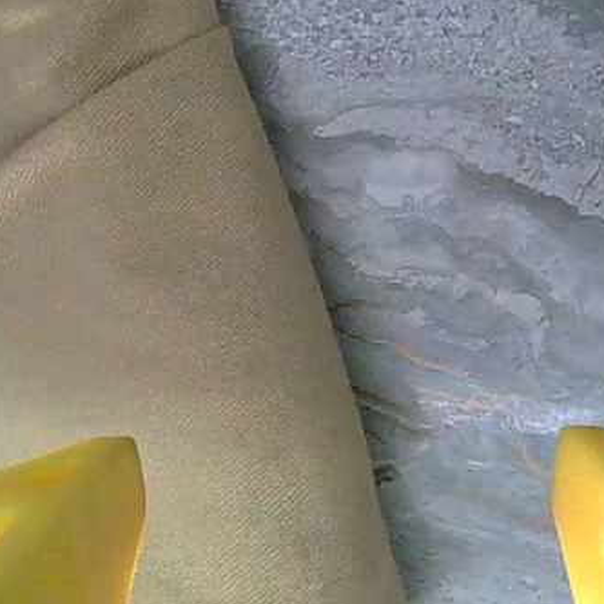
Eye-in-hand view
> What is the fingertip distance to the tan cloth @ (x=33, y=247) (inches)? Leave out the unit.
5.0
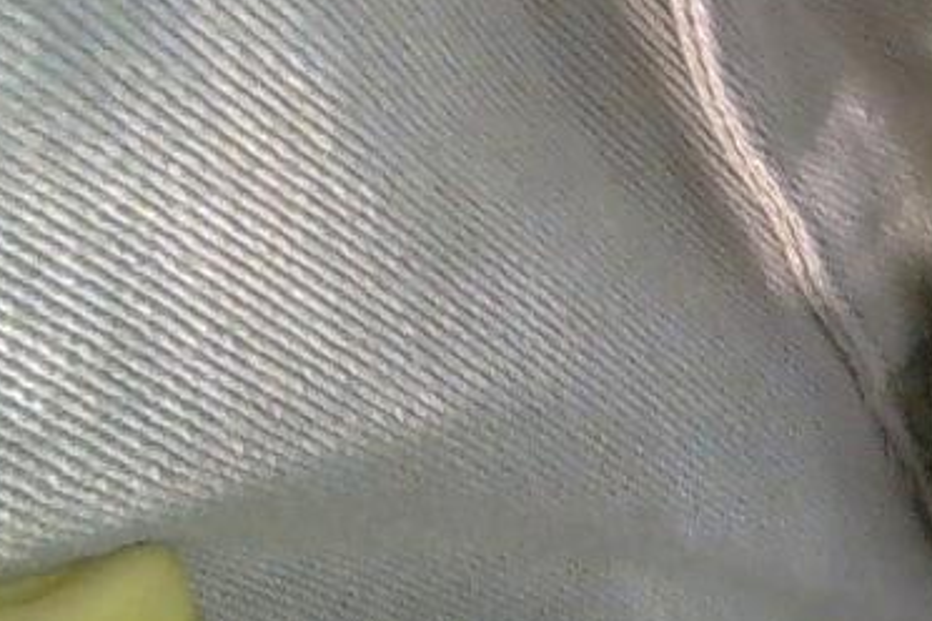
> What is the fingertip distance to the cloth @ (x=479, y=138) (inches)? Leave out the unit.
1.8
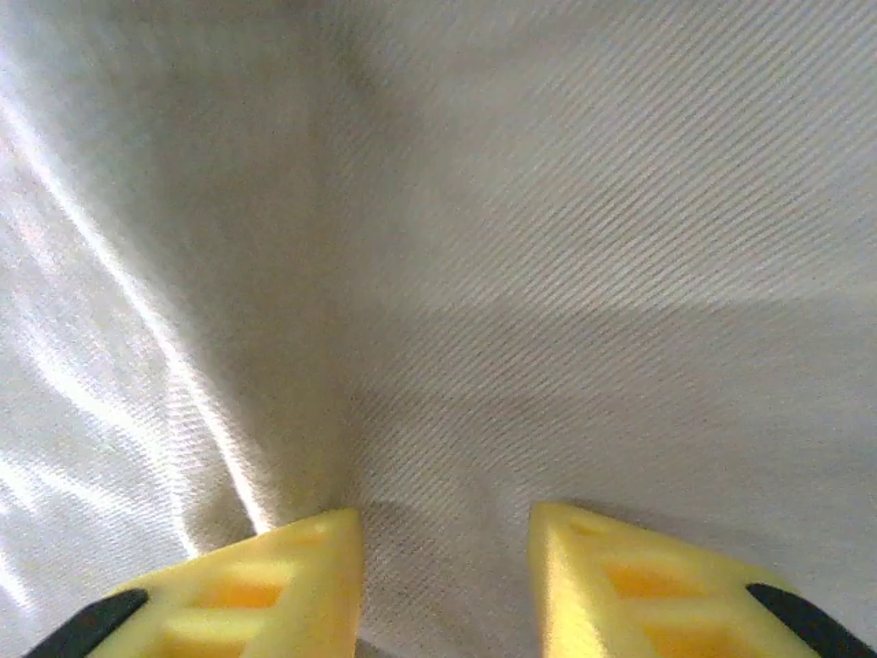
> What is the fingertip distance to the garment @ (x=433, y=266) (inches)? Leave out the unit.
1.8
